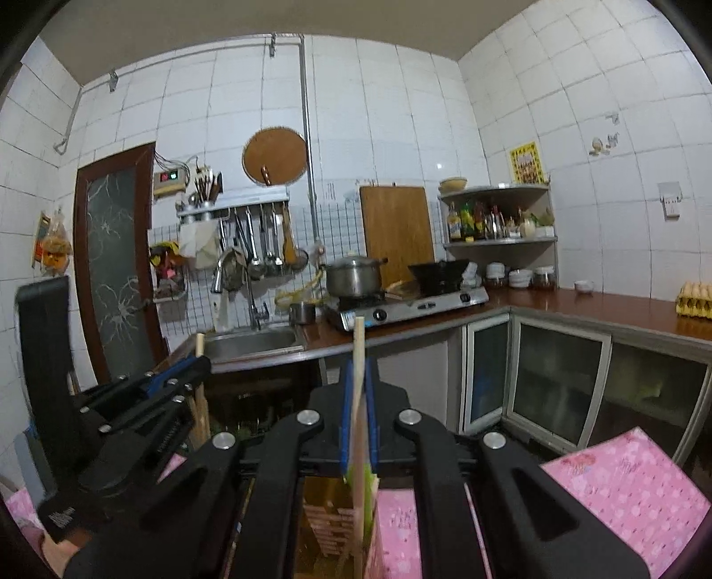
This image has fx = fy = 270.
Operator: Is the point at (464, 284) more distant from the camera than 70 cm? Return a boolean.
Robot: true
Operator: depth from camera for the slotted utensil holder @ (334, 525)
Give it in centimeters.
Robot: 16.8
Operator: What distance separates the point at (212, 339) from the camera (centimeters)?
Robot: 112.4
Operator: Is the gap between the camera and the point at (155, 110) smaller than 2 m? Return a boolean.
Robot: true
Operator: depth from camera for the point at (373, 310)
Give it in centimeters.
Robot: 102.8
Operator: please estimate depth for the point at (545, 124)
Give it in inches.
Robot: 46.3
